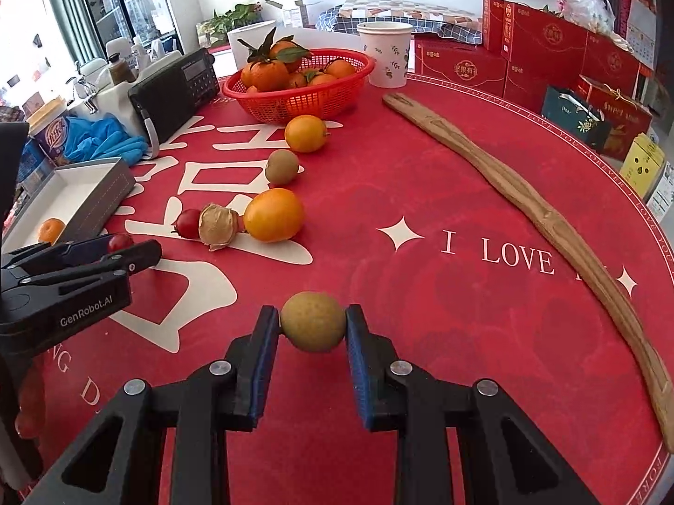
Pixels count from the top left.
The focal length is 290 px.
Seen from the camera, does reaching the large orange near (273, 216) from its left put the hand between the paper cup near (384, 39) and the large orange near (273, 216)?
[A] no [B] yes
A
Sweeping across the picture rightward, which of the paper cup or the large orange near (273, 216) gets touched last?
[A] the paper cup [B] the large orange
A
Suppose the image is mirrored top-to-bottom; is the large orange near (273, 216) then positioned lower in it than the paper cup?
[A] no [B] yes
A
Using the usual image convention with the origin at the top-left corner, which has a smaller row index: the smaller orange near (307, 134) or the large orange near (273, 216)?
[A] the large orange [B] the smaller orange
B
